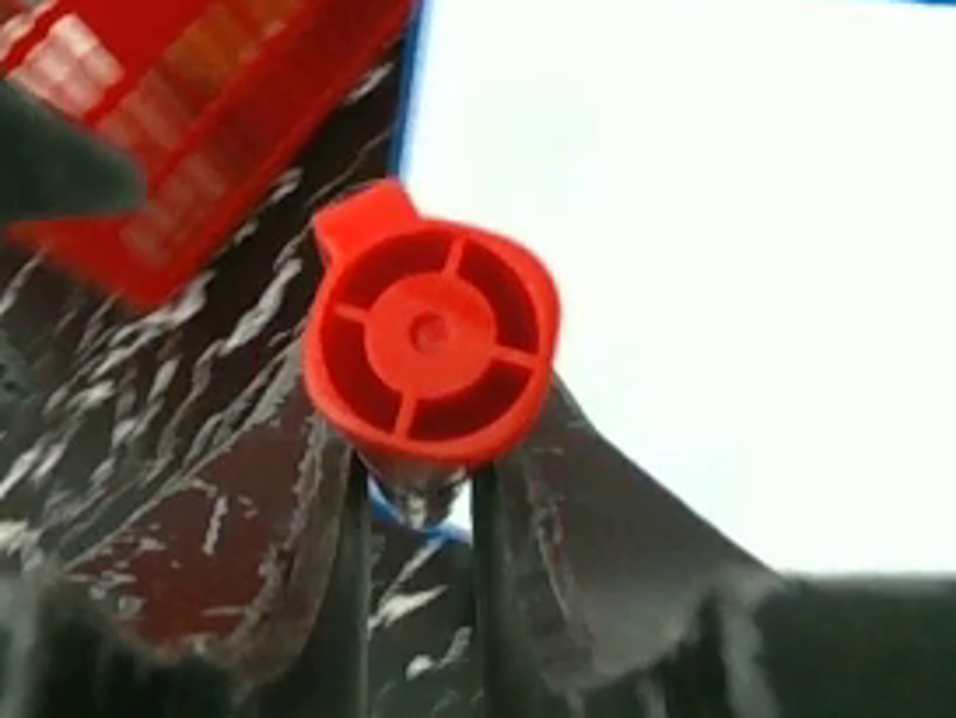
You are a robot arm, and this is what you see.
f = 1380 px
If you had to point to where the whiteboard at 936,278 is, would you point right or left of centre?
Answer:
right
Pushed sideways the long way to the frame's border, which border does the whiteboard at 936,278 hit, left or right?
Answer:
left
